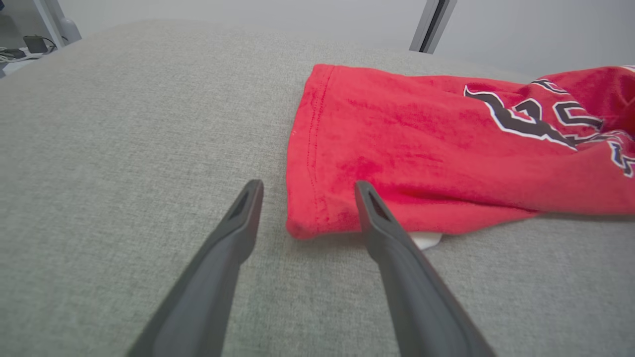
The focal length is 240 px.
I'm trying to figure out if the point at x=374, y=215 or the point at x=490, y=97 is closer to the camera. Which?
(a) the point at x=374, y=215
(b) the point at x=490, y=97

a

What's the as-the-crow-flies distance from the point at x=490, y=97 to the point at x=374, y=215?
(a) 21.3 cm
(b) 44.6 cm

a

Compared with the point at x=343, y=133, is the point at x=476, y=311 closer to the camera?
(a) No
(b) Yes

b

If you measured from the camera, would the point at x=189, y=79 or the point at x=510, y=119 be closer?
(a) the point at x=189, y=79
(b) the point at x=510, y=119

b

Say the depth of the point at x=397, y=104.
(a) 19.2 cm
(b) 9.5 cm
(c) 13.5 cm

a

How far apart, point to point, are the point at x=476, y=311 and the point at x=189, y=79?
(a) 27.5 cm
(b) 54.4 cm

a

For the log: distance between the point at x=343, y=133 and the point at x=397, y=104?
(a) 5.3 cm
(b) 10.1 cm
(c) 19.3 cm
(d) 36.9 cm

a

